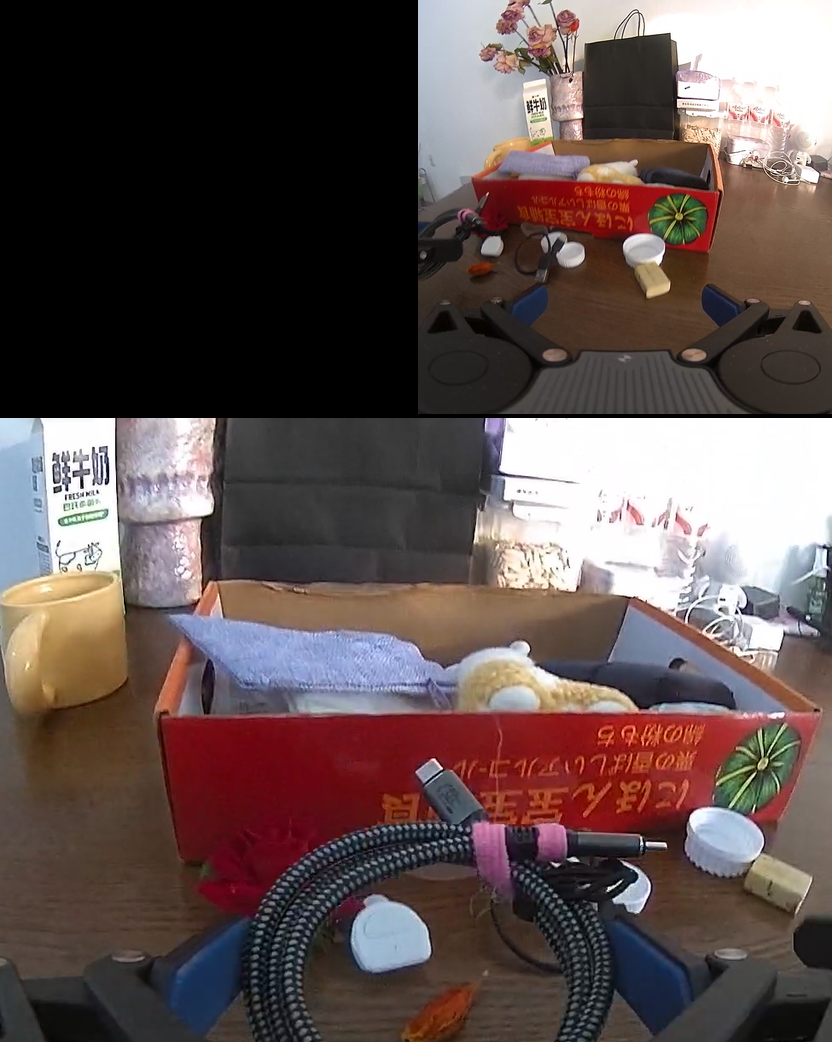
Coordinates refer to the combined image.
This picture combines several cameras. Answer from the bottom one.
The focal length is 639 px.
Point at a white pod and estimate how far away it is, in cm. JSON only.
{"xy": [390, 935], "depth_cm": 22.0}
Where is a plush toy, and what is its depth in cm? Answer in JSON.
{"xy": [522, 688], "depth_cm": 31.6}
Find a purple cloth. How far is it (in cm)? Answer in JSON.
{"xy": [309, 658], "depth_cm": 30.0}
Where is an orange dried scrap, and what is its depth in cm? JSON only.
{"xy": [441, 1017], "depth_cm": 19.3}
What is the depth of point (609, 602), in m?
0.483
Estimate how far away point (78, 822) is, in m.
0.278
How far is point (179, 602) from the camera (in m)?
0.605
